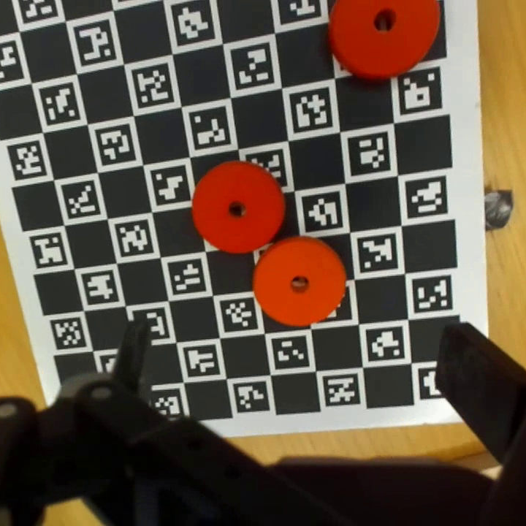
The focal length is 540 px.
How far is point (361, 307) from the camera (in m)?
0.225
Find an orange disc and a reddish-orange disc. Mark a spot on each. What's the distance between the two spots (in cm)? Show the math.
Orange disc: pixel (299, 278), depth ≈ 22.2 cm
Reddish-orange disc: pixel (383, 30), depth ≈ 18.9 cm
Offset in the image plane ≈ 9.2 cm
Depth offset = 22.2 - 18.9 = 3.3 cm
Total distance = √(offset in the image plane² + depth offset²) = √(9.2² + 3.3²) = 9.8 cm
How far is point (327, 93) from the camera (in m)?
0.205
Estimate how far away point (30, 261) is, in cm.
24.1
